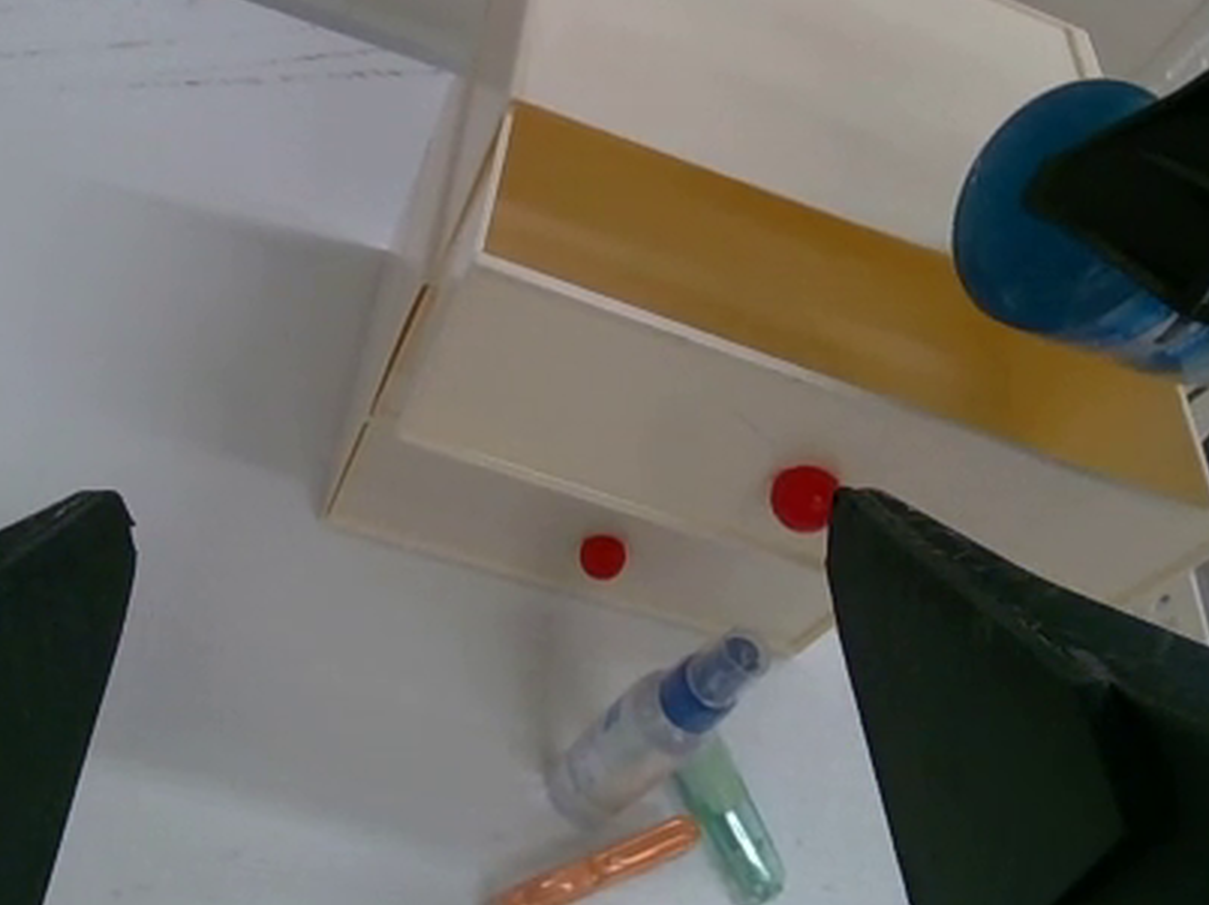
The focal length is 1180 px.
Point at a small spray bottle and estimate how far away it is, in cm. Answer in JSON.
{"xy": [672, 708], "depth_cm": 39.2}
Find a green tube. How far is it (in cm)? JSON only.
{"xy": [711, 789], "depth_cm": 47.6}
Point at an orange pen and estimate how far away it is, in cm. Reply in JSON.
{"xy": [651, 849], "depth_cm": 44.0}
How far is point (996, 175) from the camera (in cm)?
29.9
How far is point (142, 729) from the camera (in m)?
0.423
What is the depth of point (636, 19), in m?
0.364
